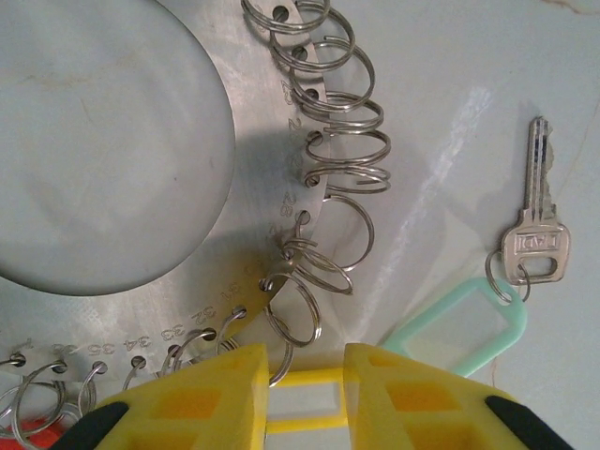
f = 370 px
Which way should you move, and how far in each direction, so you point directly at the silver key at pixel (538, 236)? I need it in centimetres. Answer: right 7.4 centimeters; up 1.8 centimeters
How far are the fingers' ends from the pale mint plastic tag? I need it in centimetres. Answer: roughly 5.5 centimeters
